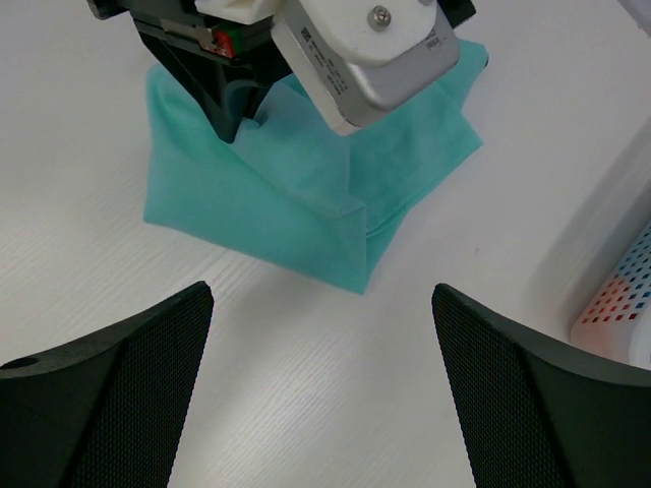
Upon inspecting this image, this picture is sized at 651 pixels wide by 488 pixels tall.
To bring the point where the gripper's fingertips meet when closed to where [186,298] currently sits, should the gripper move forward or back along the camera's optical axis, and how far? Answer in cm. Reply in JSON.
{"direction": "back", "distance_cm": 2.5}

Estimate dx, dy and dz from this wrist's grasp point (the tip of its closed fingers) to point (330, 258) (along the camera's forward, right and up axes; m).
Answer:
(0.164, 0.005, 0.006)

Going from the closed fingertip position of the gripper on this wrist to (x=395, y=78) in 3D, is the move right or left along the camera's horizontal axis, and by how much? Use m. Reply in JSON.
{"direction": "right", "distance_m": 0.021}

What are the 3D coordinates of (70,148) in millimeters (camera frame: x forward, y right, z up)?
(305, -198, 73)

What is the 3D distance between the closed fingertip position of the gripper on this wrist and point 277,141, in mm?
117

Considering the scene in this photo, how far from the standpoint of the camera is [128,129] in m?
0.314

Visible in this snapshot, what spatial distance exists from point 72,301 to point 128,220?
0.072 metres

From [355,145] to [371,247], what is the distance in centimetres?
8.4

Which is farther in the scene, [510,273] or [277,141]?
[510,273]

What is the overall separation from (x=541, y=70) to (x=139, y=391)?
0.434m

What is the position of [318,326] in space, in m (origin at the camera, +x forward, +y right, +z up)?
(0.323, -0.007, -0.067)

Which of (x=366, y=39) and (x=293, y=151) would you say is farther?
(x=293, y=151)

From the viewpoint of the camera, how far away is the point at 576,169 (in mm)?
377

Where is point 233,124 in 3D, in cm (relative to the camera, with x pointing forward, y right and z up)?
(22.0, -5.2, 6.6)

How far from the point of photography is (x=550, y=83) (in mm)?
382

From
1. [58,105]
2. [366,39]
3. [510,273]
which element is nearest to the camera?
[366,39]

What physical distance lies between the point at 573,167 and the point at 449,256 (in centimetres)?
15.7

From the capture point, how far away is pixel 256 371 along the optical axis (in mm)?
312

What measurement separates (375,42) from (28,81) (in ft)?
1.072

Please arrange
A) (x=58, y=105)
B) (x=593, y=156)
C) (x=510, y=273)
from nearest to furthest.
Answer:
(x=58, y=105)
(x=510, y=273)
(x=593, y=156)

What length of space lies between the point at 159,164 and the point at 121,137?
63 mm

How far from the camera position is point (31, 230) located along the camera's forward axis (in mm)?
295

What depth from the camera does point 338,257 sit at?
0.313 meters

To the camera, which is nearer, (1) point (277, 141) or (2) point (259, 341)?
(1) point (277, 141)

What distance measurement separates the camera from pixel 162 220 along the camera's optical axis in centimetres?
29.4

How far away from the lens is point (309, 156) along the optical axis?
23.9 centimetres

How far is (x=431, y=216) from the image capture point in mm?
348
